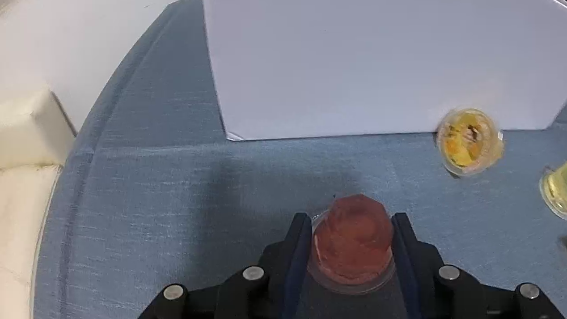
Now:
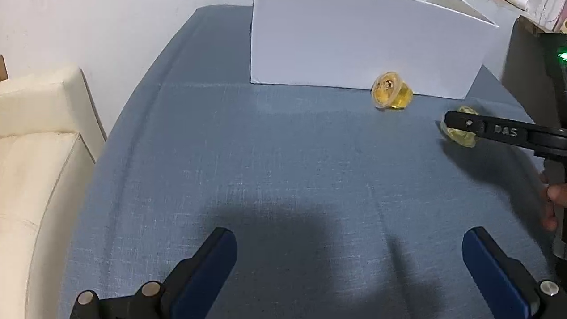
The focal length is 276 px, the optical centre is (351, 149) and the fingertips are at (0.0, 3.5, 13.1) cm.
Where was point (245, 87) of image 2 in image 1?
[218, 152]
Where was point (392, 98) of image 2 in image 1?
[482, 160]
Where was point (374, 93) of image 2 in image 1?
[443, 144]
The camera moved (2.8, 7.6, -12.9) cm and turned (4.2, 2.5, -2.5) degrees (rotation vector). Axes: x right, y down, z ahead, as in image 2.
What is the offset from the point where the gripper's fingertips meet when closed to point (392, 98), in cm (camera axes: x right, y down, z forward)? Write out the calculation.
Same point in image 1: (482, 160)
Lens distortion: small
Without the rotation = (482, 160) rotated by (-4.2, -2.5, 2.5) degrees = (467, 185)
Parallax in y = 185 - 98 = 87 px
Pixels from centre = 185 - 149 = 36 px
Depth = (focal length * move down - pixels from centre * move ahead) / parallax = (276 * 7.6 - 36 * (-12.9)) / 87 = (2097.6 - (-464.4)) / 87 = 2562 / 87 = 29.4 cm
Right of the camera = (x - centre x) * depth / focal length = (392 - 351) * 29.4 / 276 = 4.4 cm
Down from the camera = (y - centre y) * depth / focal length = (98 - 149) * 29.4 / 276 = -5.4 cm
Offset = (right, down, depth) - fingertips = (4.4, -5.4, 29.4) - (0.0, 3.5, 13.1) = (4.4, -8.9, 16.3) cm
Would closing now pinch that exact spot? no
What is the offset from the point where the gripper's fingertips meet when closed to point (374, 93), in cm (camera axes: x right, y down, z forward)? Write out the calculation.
Same point in image 1: (443, 144)
Lens distortion: small
Without the rotation = (443, 144) rotated by (-4.2, -2.5, 2.5) degrees = (430, 168)
Parallax in y = 168 - 93 = 75 px
Pixels from centre = 168 - 149 = 19 px
Depth = (focal length * move down - pixels from centre * move ahead) / parallax = (276 * 7.6 - 19 * (-12.9)) / 75 = (2097.6 - (-245.1)) / 75 = 2342.7 / 75 = 31.2 cm
Right of the camera ~ 2.7 cm
Down from the camera ~ -6.5 cm
Offset = (right, down, depth) - fingertips = (2.7, -6.5, 31.2) - (0.0, 3.5, 13.1) = (2.7, -10.0, 18.1) cm
Would closing now pinch that exact spot? no
